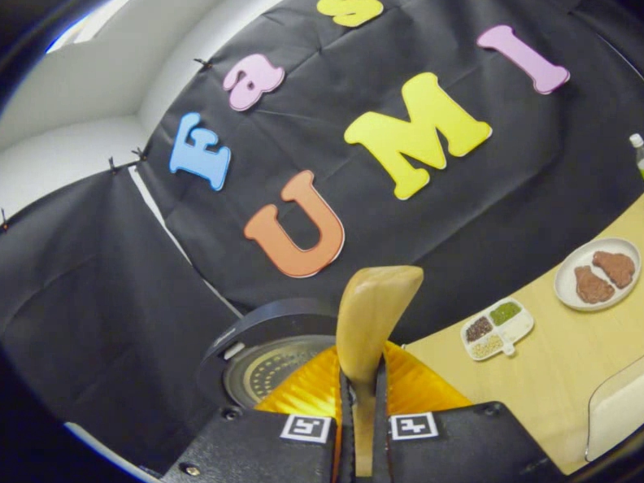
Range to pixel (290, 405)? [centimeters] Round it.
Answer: 8 centimeters.
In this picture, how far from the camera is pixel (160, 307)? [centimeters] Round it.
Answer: 86 centimeters.
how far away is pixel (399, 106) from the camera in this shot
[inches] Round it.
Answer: 25 inches.
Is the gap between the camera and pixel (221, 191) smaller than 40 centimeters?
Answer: No.
